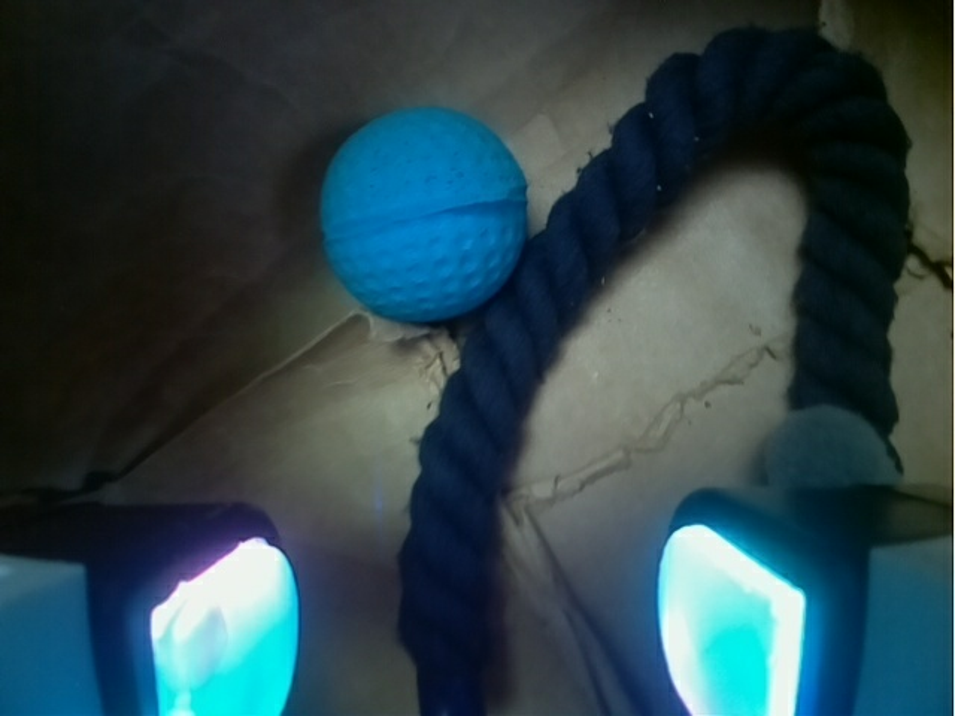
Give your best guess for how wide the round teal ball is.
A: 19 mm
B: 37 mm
B
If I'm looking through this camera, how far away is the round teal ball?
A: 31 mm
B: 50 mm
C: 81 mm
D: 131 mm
C
